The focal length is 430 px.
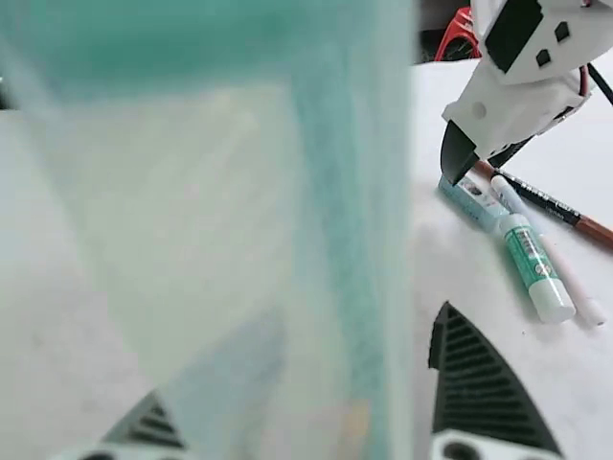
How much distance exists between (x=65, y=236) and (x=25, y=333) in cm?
7.0

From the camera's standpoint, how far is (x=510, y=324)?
8.89 inches

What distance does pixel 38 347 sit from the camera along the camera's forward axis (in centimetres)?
21.5

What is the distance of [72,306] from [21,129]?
19.9 cm

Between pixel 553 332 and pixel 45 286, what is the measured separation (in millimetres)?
273

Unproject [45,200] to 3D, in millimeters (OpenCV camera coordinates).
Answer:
(-174, -23, 290)

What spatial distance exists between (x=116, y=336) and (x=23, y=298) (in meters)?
0.06

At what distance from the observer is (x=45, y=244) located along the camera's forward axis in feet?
0.86

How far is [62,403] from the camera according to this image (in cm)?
19.5

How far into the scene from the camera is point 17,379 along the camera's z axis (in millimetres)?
203

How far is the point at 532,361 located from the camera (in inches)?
8.31

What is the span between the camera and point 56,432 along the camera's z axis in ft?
0.61

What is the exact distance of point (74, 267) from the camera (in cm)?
25.0

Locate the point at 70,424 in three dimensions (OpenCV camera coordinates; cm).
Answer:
(-10.2, 8.2, 18.8)

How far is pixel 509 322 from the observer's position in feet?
0.74

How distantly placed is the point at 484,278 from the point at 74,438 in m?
0.22

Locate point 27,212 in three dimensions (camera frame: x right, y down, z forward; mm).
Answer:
(-181, -15, 283)
